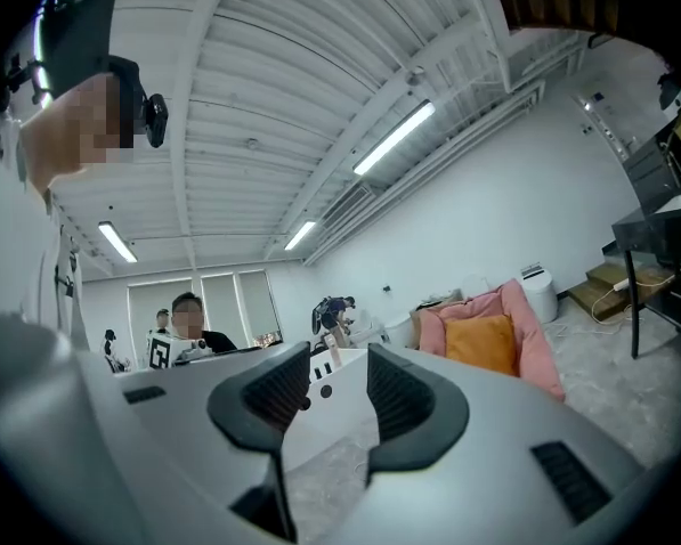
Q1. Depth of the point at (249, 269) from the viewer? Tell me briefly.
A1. The distance from the camera to the point at (249, 269) is 422.8 cm.

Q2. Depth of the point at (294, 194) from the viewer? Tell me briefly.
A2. The distance from the camera to the point at (294, 194) is 253.2 cm.

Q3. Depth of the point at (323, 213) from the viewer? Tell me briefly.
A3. The distance from the camera to the point at (323, 213) is 302.7 cm.

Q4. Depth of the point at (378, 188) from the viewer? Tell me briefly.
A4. The distance from the camera to the point at (378, 188) is 298.0 cm.

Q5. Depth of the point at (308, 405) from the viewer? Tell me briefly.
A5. The distance from the camera to the point at (308, 405) is 110.2 cm.

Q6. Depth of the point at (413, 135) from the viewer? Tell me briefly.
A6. The distance from the camera to the point at (413, 135) is 190.6 cm.

